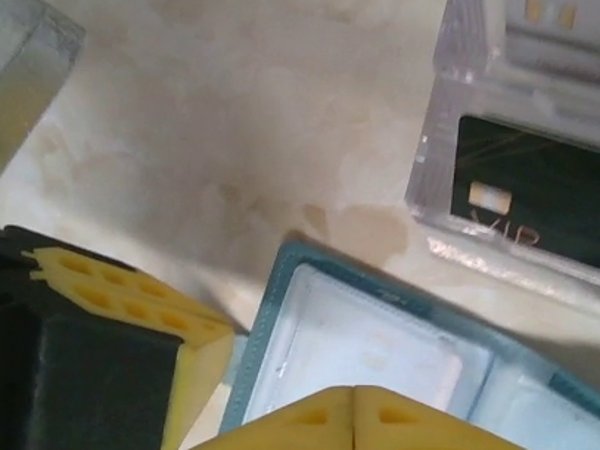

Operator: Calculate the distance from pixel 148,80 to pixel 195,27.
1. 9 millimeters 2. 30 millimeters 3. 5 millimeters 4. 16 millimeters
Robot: 2
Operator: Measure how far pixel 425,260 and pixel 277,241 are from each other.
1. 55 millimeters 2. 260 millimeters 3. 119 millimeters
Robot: 1
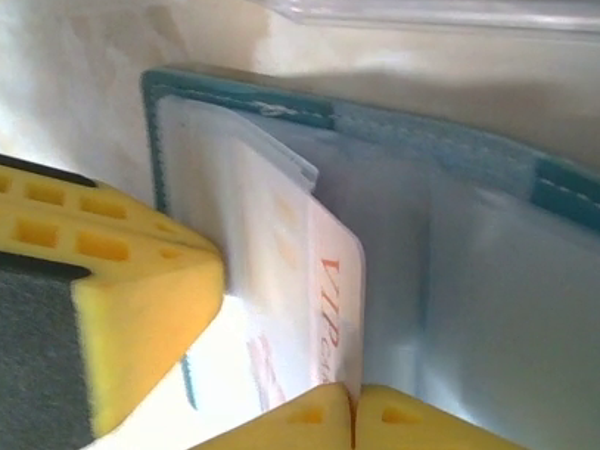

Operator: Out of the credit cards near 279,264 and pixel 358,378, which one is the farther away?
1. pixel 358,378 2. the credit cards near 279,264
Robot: 2
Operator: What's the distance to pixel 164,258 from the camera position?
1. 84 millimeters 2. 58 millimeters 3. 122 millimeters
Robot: 3
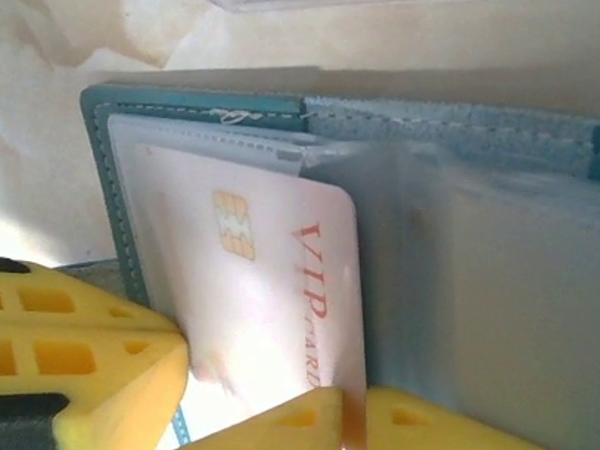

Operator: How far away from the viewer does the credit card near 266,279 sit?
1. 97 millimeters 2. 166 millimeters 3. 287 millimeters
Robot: 1
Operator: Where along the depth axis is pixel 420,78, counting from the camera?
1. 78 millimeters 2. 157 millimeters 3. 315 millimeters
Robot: 1
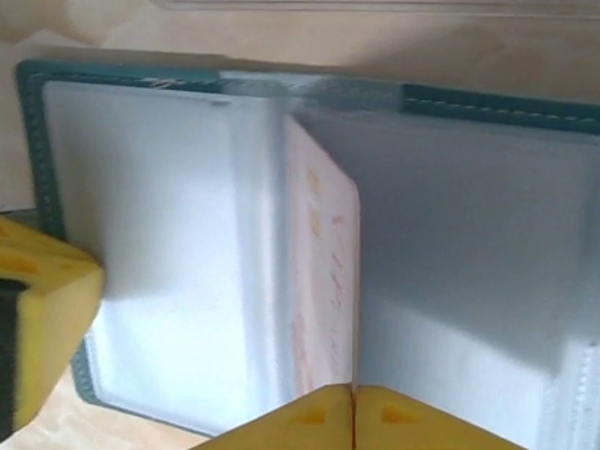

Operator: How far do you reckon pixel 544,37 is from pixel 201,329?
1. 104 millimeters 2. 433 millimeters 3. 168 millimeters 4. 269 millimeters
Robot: 1
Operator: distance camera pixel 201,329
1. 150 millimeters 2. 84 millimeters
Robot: 1
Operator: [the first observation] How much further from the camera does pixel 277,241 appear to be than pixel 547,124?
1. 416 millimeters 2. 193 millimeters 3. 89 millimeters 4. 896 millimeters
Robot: 3
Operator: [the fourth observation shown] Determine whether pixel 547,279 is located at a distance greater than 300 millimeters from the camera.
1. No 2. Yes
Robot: 1
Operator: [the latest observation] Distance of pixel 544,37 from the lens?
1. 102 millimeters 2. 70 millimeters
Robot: 1
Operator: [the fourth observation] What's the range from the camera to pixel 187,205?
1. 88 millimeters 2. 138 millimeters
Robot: 2
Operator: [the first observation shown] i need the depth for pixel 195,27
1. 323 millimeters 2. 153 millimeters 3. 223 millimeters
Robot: 3
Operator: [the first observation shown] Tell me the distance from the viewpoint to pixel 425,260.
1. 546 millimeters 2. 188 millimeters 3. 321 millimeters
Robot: 2
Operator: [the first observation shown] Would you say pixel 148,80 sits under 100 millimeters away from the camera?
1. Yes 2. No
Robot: 2
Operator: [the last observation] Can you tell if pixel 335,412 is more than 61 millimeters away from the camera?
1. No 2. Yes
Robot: 2
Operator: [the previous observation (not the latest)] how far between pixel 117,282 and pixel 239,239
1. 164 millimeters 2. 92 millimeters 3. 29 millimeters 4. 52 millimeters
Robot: 4
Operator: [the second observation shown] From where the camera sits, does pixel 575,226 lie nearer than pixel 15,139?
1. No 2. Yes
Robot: 2
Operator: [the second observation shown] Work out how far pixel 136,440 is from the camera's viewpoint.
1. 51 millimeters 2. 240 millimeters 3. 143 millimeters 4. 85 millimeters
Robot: 2
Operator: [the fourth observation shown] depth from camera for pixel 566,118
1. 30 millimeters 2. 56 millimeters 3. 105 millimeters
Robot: 3
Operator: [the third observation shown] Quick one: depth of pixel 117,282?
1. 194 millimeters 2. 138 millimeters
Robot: 2
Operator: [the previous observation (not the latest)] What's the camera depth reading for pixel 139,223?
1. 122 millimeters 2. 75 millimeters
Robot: 1
